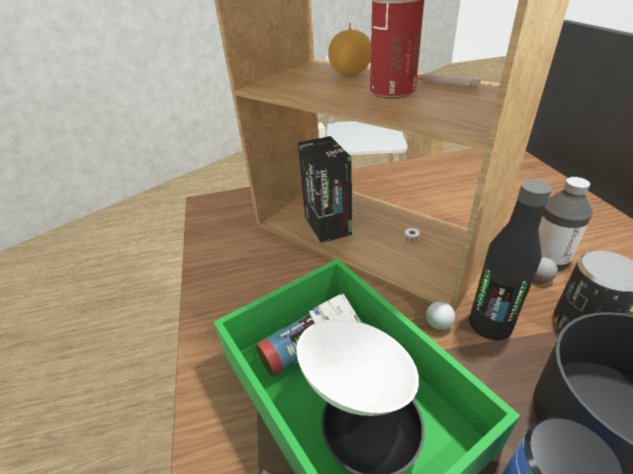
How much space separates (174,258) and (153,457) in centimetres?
109.4

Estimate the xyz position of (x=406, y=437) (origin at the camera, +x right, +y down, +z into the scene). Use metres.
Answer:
(0.101, 0.225, 0.431)

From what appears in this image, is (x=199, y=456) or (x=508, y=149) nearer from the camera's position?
(x=199, y=456)

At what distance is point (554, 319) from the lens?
1.820ft

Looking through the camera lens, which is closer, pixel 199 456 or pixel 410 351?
pixel 199 456

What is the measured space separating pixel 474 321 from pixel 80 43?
2572 millimetres

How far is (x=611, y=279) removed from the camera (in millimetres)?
469

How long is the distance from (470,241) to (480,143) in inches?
5.17

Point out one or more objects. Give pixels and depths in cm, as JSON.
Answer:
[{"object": "bottle", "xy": [565, 222], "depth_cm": 58.3}, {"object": "bowl", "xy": [374, 438], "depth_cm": 43.8}, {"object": "marker", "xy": [449, 80], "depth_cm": 56.9}, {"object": "ball", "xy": [546, 271], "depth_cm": 59.7}]

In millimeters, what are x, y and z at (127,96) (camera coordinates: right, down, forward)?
(-1212, -902, 2472)

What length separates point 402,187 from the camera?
87.7cm

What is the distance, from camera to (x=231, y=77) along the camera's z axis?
606 millimetres

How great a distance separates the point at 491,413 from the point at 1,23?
264.7cm

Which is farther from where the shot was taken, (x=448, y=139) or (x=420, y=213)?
(x=420, y=213)

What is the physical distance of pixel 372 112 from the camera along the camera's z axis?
508 millimetres

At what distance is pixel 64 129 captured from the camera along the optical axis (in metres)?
2.312

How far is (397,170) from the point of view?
37.00 inches

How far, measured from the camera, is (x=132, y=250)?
7.446ft
